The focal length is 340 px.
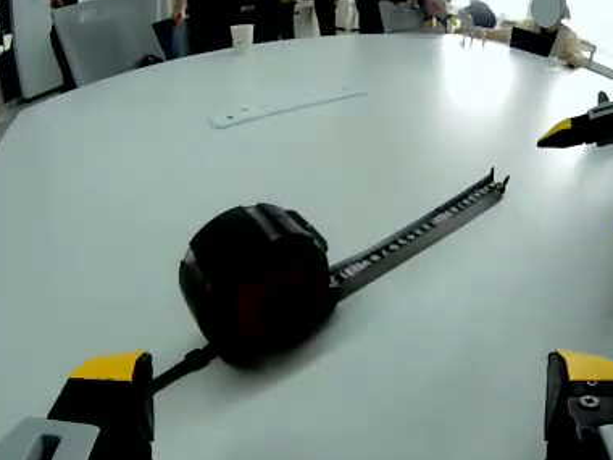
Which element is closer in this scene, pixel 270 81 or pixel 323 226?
pixel 323 226

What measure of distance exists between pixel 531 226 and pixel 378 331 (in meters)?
0.204

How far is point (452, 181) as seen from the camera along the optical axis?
361mm

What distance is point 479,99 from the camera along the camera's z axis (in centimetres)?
61.0

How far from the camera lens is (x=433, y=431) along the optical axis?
16.6 cm

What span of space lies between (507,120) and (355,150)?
337 mm

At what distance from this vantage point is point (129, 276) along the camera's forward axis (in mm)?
269

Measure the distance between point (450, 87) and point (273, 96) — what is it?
393 millimetres

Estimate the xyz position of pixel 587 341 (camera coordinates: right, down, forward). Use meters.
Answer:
(0.210, 0.094, 0.185)

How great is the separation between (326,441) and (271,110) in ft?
1.591

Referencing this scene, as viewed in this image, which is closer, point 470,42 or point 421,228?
point 421,228

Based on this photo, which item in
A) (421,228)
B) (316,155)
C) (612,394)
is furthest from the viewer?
(316,155)

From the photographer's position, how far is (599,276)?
0.230 meters

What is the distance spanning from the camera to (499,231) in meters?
0.289

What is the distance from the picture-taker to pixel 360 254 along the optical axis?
0.266 m

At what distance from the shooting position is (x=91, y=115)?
1.950 ft

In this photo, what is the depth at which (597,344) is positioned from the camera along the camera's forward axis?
18.1cm

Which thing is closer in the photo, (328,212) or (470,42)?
(328,212)

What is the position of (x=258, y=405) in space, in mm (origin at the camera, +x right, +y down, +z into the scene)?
(-32, 106, 186)

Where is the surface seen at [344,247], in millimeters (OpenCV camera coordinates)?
(32, 15, 287)

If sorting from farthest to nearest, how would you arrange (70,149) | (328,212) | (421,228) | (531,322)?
(70,149), (328,212), (421,228), (531,322)

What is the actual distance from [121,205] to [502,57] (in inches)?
54.93

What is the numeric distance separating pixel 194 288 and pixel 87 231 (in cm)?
23.4
